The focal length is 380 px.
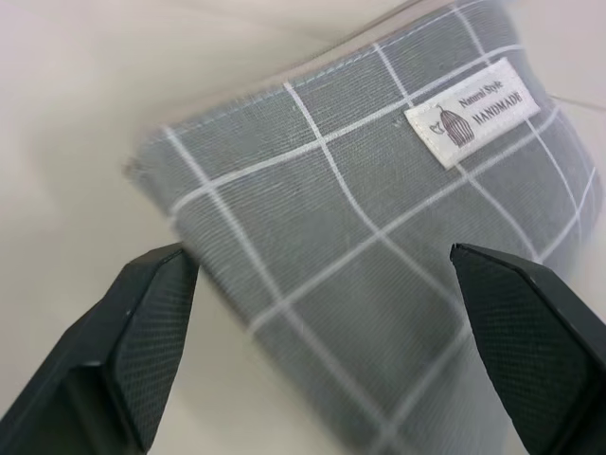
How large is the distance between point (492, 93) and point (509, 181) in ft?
0.112

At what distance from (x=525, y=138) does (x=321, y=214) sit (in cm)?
8.9

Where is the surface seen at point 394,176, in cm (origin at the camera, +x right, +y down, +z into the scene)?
(2.9, -1.7, 11.7)

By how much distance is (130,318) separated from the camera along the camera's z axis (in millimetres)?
63

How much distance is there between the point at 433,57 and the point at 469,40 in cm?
1.8

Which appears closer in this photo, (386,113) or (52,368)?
(52,368)

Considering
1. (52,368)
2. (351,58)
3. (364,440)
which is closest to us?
(52,368)

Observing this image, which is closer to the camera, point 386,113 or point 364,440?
point 364,440

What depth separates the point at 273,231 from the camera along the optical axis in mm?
98

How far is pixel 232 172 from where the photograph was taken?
0.324 ft

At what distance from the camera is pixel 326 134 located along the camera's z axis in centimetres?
11.2

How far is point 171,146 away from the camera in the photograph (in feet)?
0.316

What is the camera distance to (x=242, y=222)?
96 millimetres

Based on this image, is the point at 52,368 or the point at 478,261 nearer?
the point at 52,368

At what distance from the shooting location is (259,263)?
0.094 meters

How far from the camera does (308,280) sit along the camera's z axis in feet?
0.315

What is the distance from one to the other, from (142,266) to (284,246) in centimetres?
3.6

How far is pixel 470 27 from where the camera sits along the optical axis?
0.456 ft

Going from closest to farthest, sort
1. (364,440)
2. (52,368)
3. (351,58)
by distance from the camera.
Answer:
(52,368), (364,440), (351,58)

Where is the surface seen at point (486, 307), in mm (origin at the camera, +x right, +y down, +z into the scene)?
(43, 18, 87)

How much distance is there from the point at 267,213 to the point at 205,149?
24 mm

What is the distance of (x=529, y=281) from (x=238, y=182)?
70mm

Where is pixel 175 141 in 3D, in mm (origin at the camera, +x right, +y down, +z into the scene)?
(-33, -23, 97)
